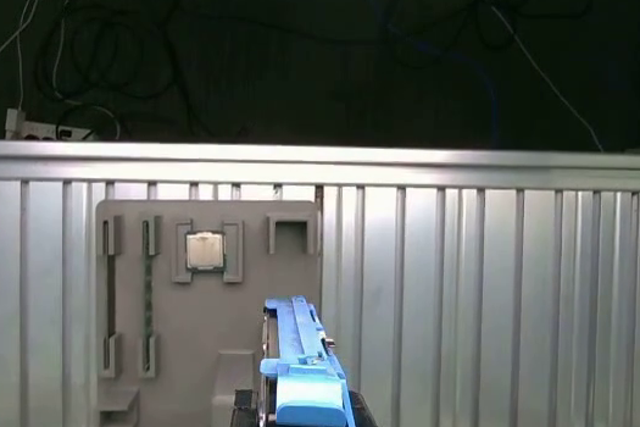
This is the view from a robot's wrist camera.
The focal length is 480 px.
For the processor chip at (206, 249), the width is 3.4 cm.
Going straight from the ribbed metal table at (497, 289) to the disk at (304, 377) covers 40.0 cm.
The distance of the grey fixture tray at (206, 315) from the processor chip at (206, 249) is about 6.4 cm.
The nearer to the camera, of the ribbed metal table at (497, 289) and the disk at (304, 377), is the disk.
